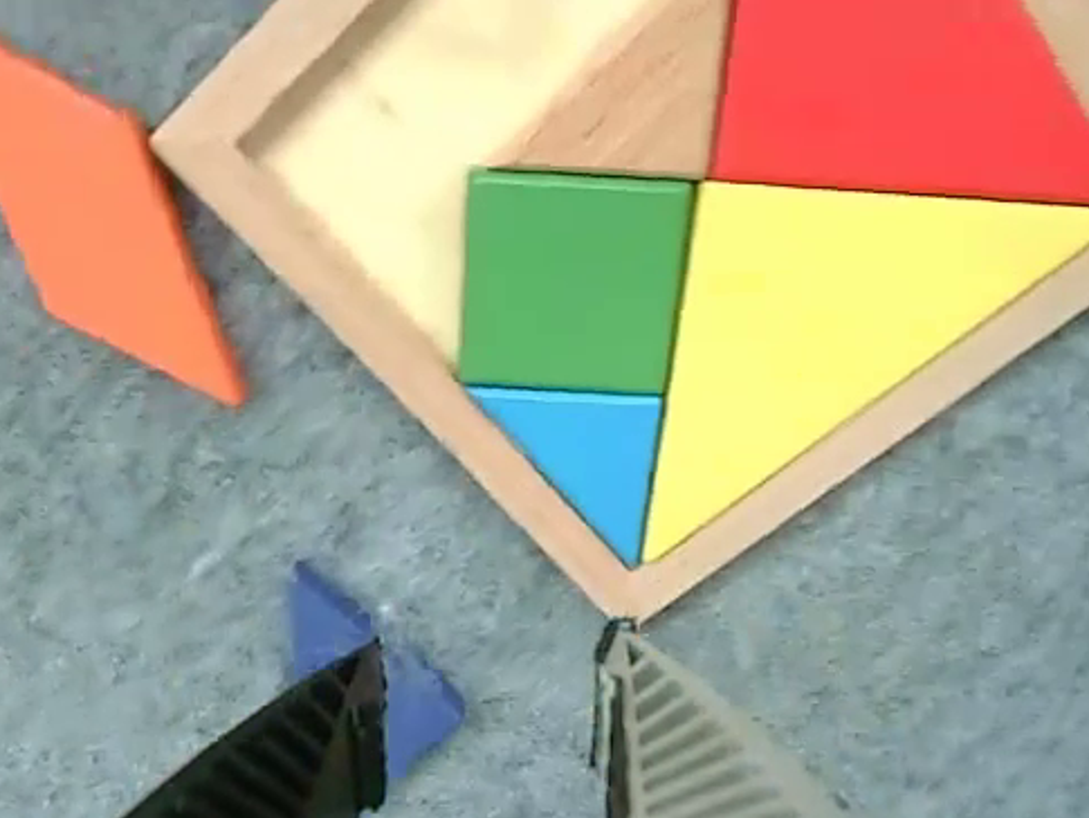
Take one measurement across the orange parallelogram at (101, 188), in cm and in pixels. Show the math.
Actual span ≈ 2.7 cm
Edge pixels: (10, 232), (158, 162)
Span in the image = √((158 − 10)² + (232 − 162)²) = 164 px
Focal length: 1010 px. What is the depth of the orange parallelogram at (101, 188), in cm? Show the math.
Distance = focal length × actual span ÷ span in the image = 1010 × 2.7 ÷ 164 = 16.6 cm
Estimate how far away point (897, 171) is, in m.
0.16
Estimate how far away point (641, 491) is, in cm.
18.3
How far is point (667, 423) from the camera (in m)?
0.18
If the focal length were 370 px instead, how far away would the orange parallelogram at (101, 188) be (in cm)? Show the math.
Distance = focal length × actual span ÷ span in the image = 370 × 2.7 ÷ 164 = 6.1 cm
